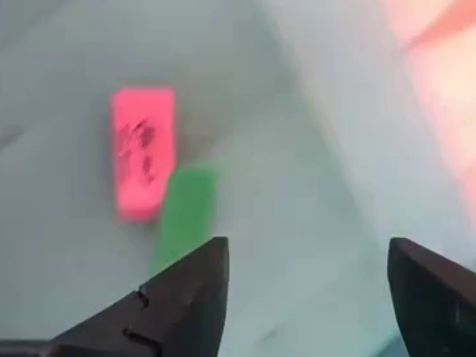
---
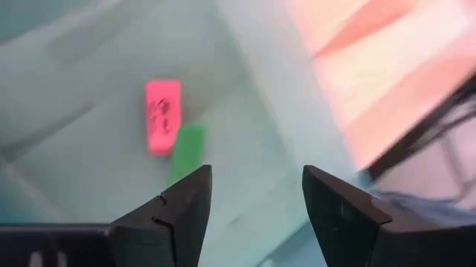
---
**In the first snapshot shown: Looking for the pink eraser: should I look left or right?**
left

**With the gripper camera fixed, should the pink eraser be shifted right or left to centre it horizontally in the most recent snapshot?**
right

